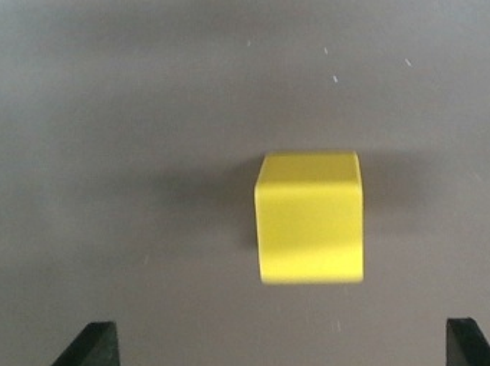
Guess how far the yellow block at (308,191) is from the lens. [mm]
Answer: approx. 254 millimeters
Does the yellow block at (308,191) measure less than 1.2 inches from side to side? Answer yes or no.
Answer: no
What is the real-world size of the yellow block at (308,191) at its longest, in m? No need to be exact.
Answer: approx. 0.07 meters
